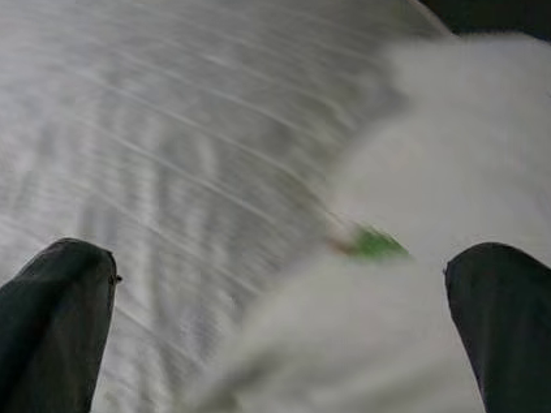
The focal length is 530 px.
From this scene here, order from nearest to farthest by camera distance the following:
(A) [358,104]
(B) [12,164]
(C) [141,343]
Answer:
(C) [141,343] < (B) [12,164] < (A) [358,104]

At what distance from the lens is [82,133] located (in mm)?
698

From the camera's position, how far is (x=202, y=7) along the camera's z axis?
1.07 metres

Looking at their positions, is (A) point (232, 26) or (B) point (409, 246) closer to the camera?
(B) point (409, 246)

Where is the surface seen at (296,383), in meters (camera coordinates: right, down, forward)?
(0.014, 0.122, 0.360)

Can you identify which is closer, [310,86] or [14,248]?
[14,248]

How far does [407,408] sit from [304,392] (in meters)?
0.07

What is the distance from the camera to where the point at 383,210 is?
1.378 feet

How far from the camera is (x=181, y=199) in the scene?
613 mm

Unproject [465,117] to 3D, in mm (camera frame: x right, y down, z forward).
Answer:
(170, -79, 491)

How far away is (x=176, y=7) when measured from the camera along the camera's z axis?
106.0 cm

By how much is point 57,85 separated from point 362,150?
0.52 m

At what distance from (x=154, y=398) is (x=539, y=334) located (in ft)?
1.28

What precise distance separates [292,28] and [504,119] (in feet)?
2.05

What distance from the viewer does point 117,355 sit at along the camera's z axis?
444mm

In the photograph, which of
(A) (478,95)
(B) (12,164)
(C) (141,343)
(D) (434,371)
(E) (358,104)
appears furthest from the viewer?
(E) (358,104)

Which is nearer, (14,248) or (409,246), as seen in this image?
(409,246)

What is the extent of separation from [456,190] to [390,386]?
0.538 ft

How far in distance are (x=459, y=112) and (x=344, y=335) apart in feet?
0.84

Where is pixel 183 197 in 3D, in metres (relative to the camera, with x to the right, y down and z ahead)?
(-0.108, -0.010, 0.615)

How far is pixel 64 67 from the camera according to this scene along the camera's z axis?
83.8cm

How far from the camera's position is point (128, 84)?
2.660 feet

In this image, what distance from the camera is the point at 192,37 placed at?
0.96 m
